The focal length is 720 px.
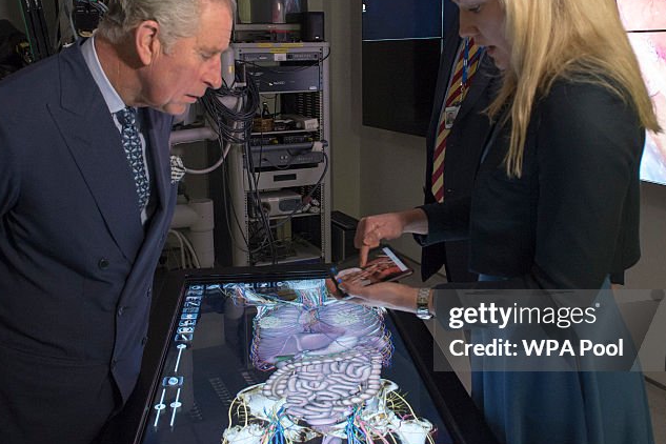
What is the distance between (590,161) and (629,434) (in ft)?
1.81

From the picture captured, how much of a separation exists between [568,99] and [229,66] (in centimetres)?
299

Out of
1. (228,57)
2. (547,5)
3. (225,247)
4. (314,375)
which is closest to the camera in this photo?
(547,5)

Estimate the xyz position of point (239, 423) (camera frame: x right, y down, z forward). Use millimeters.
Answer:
(-160, 343, 1226)

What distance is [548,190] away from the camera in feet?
3.62

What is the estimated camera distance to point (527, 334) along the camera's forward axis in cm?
129

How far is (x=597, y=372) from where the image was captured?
1.27m

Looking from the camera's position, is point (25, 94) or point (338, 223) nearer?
point (25, 94)

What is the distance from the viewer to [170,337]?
1541 mm

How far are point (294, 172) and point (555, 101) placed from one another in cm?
328

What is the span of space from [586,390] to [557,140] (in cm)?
45

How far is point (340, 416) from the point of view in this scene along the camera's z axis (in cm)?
125

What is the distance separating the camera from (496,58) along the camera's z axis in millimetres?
1284

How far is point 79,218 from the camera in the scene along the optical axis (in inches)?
50.0

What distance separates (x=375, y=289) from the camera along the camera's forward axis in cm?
135

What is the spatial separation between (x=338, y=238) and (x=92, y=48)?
3.43 m

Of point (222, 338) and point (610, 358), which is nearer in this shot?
point (610, 358)

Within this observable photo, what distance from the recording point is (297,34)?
4.27 metres

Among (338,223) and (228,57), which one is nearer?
(228,57)

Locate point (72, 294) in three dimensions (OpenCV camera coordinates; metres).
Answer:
(-0.48, 0.13, 1.31)

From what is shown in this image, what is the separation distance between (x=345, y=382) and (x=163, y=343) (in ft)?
1.33

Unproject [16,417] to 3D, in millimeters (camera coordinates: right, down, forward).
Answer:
(-584, 360, 1324)

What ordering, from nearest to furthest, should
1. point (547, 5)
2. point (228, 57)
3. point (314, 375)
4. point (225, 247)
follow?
point (547, 5) < point (314, 375) < point (228, 57) < point (225, 247)
